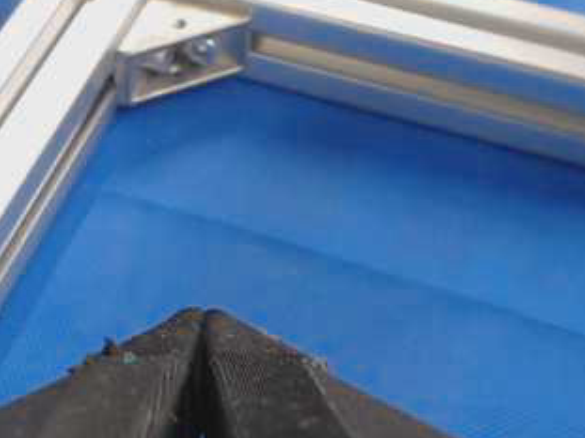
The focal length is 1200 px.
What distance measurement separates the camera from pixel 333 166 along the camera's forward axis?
0.332m

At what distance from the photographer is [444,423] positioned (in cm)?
27.7

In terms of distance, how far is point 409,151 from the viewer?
0.340m

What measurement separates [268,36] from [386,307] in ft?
0.315

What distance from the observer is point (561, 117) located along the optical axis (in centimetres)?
34.0

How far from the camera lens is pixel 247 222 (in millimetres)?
314

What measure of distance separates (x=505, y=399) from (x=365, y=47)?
0.366 ft

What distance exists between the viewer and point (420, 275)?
30.8cm

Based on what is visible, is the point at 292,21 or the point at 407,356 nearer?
the point at 407,356

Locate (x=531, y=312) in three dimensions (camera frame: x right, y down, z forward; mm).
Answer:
(59, 24, 303)

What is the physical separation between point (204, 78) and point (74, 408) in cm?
25.3

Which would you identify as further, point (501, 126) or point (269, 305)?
point (501, 126)

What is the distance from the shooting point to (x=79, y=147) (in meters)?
0.317

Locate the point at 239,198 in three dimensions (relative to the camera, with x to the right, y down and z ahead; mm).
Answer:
(-14, -6, 320)

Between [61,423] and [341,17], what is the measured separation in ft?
0.841

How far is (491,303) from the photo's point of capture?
30.4 centimetres

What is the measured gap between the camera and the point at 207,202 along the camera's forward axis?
31.7 centimetres

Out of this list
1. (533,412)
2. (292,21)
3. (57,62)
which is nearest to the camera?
(533,412)

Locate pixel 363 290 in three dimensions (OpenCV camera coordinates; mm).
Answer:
(18, 18, 302)

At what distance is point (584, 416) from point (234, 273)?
90 mm

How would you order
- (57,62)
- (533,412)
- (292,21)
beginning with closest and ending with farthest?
(533,412) < (57,62) < (292,21)

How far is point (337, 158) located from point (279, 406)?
23.5cm

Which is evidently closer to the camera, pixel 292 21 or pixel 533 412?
pixel 533 412
